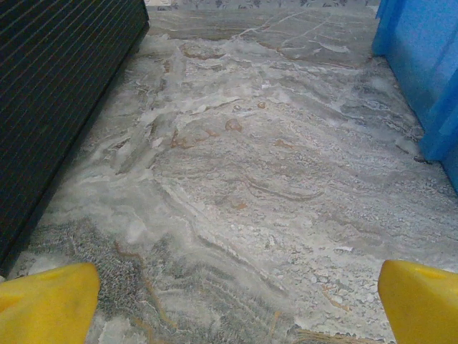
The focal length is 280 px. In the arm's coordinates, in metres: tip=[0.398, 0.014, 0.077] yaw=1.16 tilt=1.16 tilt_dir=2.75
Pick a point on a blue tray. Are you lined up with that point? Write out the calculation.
Blue tray: at (422, 64)
Spot straight below the gripper: (240, 322)
Gap right in the image ≈ 0.138 m
Gap up in the image ≈ 0.162 m
Image right, in the arm's axes = (cos(yaw), sin(yaw)) = (cos(1.16), sin(1.16)) = (0.399, 0.917)
Image up, in the arm's axes = (-sin(yaw), cos(yaw)) = (-0.917, 0.399)
Move = gap right * image right + gap up * image up = 0.138 * (0.399, 0.917) + 0.162 * (-0.917, 0.399) = (-0.093, 0.191) m
New position = tip + move = (0.398, 0.014) + (-0.093, 0.191) = (0.305, 0.205) m
Distance to move = sqrt((-0.093)^2 + 0.191^2) = 0.212 m
Lined up (within 0.02 m)? 0.212 >= 0.02, so no
